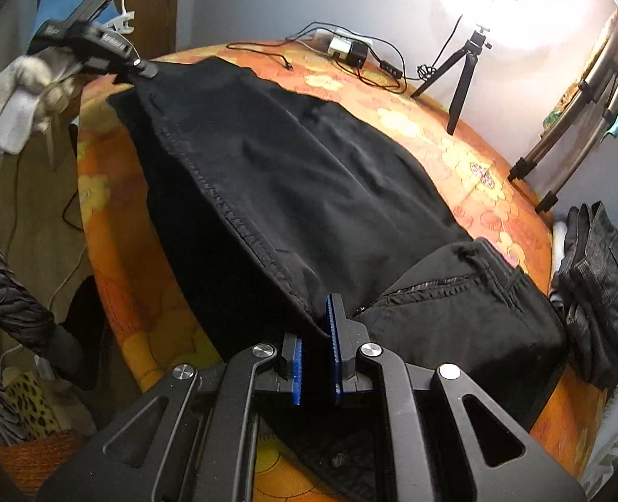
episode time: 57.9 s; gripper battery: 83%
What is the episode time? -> The episode time is 57.9 s.
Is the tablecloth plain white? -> No, it's orange and floral.
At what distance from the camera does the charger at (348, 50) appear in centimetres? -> 43.4 cm
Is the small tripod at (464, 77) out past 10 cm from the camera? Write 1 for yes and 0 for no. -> 1
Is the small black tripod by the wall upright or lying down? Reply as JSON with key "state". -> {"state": "upright"}
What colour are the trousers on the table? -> Black
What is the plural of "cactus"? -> Cacti or cactuses
